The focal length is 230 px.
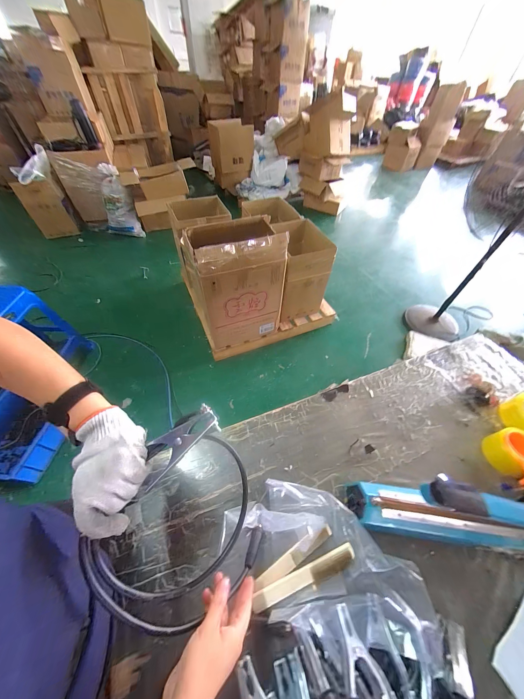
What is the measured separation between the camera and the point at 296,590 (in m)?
0.41

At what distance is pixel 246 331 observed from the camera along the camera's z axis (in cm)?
151.6

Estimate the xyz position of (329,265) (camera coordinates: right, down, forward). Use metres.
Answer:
(0.416, -0.522, 1.443)

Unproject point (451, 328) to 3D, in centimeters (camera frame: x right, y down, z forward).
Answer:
(147.8, -16.5, 182.2)

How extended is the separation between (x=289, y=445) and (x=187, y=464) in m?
0.24

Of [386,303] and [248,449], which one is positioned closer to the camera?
[248,449]

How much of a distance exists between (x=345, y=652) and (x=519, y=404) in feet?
2.29

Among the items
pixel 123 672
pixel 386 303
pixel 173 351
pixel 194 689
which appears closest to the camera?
pixel 194 689

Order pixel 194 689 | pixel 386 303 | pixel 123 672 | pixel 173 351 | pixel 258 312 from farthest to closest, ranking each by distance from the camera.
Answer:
pixel 386 303 → pixel 173 351 → pixel 258 312 → pixel 123 672 → pixel 194 689

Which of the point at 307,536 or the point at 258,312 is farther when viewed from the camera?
the point at 258,312

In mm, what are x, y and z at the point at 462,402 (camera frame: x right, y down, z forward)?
(572, 152, 665)

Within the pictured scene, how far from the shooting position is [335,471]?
1.771ft

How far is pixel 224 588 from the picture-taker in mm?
332

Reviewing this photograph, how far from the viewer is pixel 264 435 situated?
0.58 metres

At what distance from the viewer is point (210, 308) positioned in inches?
49.95

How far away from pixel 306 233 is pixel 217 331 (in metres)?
0.98

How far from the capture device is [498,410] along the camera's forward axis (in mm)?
650

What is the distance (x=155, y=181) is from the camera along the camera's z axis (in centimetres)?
209.5

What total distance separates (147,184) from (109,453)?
2.54 metres

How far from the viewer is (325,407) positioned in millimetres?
639

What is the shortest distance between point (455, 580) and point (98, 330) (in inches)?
87.02

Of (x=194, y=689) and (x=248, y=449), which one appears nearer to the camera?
(x=194, y=689)

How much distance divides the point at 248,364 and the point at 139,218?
1781 mm
